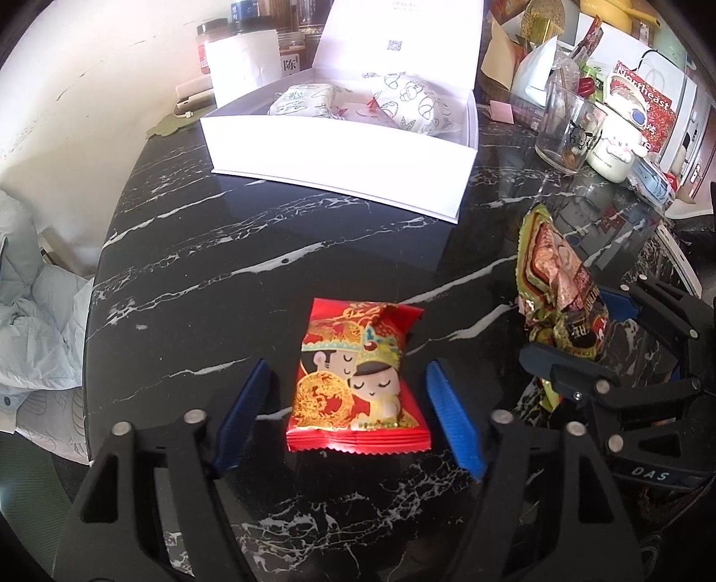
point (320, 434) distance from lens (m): 0.086
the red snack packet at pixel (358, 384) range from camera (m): 0.093
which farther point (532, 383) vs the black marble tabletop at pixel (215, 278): black marble tabletop at pixel (215, 278)
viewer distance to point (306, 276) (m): 0.155
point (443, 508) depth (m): 0.084
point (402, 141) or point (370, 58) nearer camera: point (402, 141)
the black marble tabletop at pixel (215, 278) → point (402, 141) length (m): 0.143
